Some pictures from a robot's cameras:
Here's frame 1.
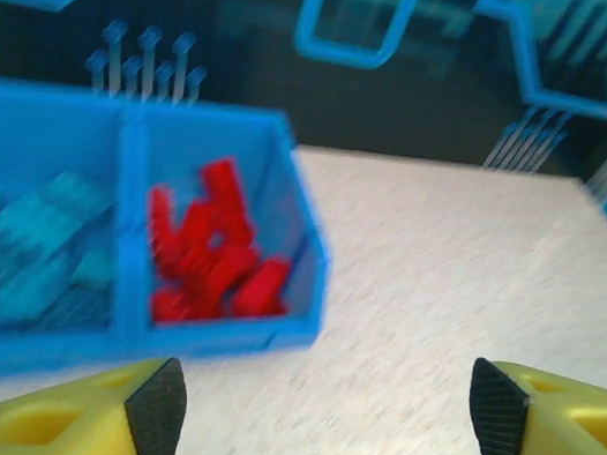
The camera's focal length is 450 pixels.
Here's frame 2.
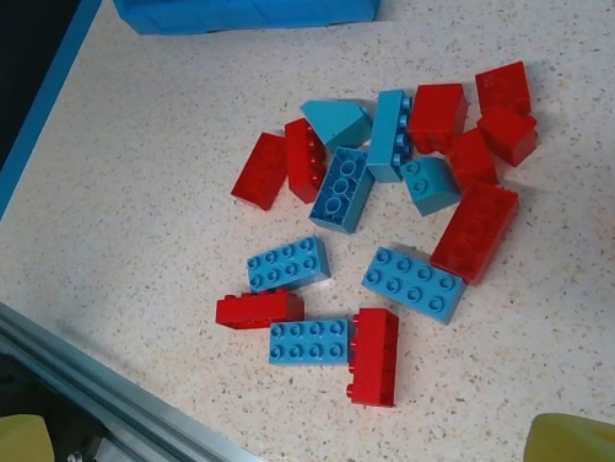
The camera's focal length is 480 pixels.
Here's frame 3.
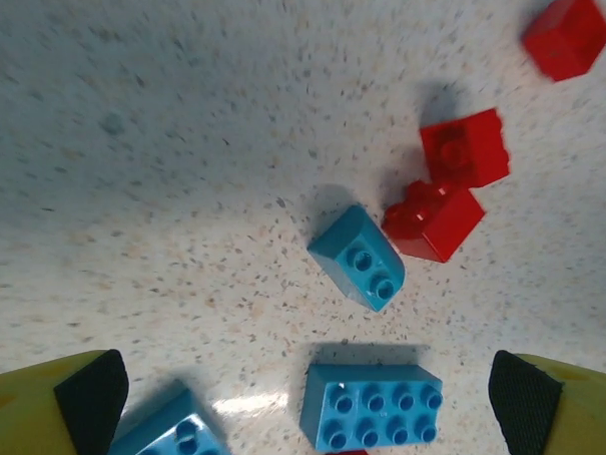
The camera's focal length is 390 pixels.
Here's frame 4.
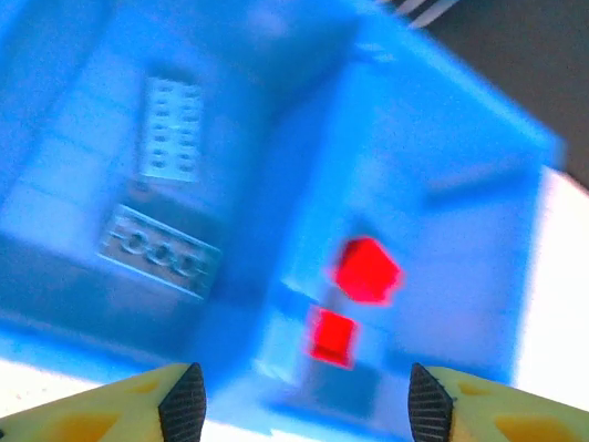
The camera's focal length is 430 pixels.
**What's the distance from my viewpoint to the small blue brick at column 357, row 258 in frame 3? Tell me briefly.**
I'd estimate 154mm.

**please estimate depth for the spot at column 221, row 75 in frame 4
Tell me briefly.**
Depth: 308mm.

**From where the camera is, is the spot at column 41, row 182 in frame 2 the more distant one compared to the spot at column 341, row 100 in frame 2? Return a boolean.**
true

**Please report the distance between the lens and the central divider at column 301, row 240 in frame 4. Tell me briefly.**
I'd estimate 197mm.

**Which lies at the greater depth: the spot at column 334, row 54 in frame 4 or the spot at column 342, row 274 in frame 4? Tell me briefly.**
It's the spot at column 342, row 274 in frame 4.

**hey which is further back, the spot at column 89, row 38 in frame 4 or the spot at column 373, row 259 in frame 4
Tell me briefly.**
The spot at column 373, row 259 in frame 4 is deeper.

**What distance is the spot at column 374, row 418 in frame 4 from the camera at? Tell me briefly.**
Its depth is about 320mm.

